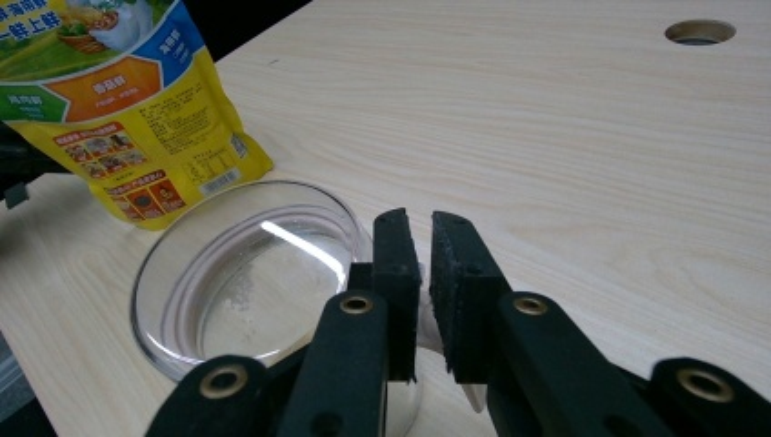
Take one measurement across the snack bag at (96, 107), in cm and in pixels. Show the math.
Actual size ≈ 13.3 cm
Edge pixels: (34, 143), (205, 46)
Apparent size = √((205 - 34)² + (143 - 46)²) = 197 px
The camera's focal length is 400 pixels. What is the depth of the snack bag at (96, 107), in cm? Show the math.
Depth = focal length · actual size / apparent size = 400 · 13.3 / 197 = 27.0 cm
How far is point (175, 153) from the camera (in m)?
0.295
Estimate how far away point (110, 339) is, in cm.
26.3
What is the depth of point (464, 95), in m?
0.364
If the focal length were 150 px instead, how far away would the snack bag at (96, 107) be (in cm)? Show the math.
Depth = focal length · actual size / apparent size = 150 · 13.3 / 197 = 10.1 cm
